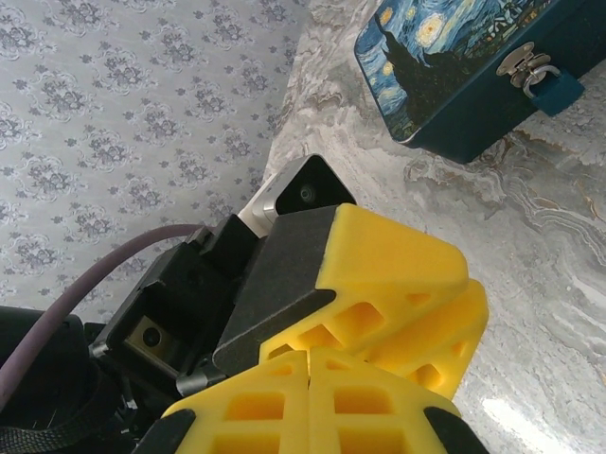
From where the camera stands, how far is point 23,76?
475 mm

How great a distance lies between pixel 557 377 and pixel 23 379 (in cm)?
28.0

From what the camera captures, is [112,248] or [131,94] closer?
[131,94]

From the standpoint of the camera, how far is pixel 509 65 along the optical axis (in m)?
0.215

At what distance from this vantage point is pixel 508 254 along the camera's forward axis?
26.3 centimetres

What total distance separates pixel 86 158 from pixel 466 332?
58.0 cm

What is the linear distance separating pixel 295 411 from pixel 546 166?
0.261m

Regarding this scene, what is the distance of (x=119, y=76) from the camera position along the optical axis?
1.732ft

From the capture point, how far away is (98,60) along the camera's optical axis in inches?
20.07

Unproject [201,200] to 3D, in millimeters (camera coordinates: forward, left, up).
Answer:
(641, 179, 46)

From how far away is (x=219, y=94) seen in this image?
0.605 metres

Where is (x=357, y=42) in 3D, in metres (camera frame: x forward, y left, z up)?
(0.323, -0.047, 0.163)

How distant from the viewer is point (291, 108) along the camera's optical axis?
563 millimetres

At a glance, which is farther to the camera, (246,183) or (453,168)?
(246,183)

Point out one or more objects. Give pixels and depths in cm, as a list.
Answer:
- starry-night box (445,57): 24.1 cm
- padlock (551,92): 23.2 cm

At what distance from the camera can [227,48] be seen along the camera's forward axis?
590 mm

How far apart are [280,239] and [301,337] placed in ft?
0.114

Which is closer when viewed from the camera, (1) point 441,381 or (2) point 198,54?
(1) point 441,381
